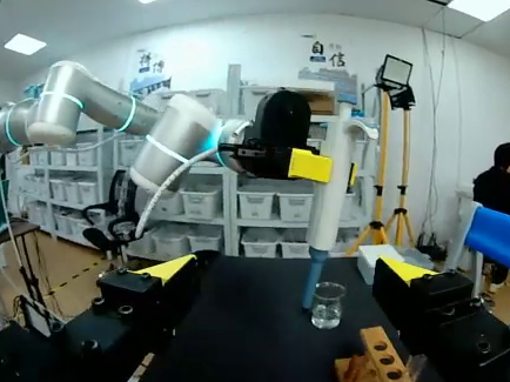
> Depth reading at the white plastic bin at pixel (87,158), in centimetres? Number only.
196.3
